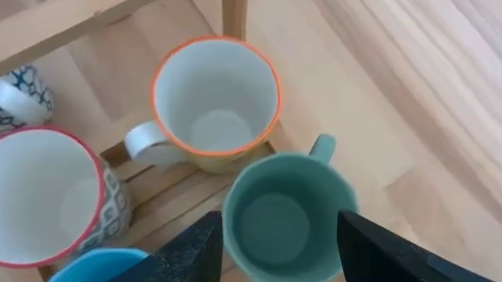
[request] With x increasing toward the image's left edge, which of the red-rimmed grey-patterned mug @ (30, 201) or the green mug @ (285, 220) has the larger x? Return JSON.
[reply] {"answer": "the red-rimmed grey-patterned mug"}
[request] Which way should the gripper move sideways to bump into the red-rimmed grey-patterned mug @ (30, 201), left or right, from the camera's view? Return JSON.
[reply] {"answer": "left"}
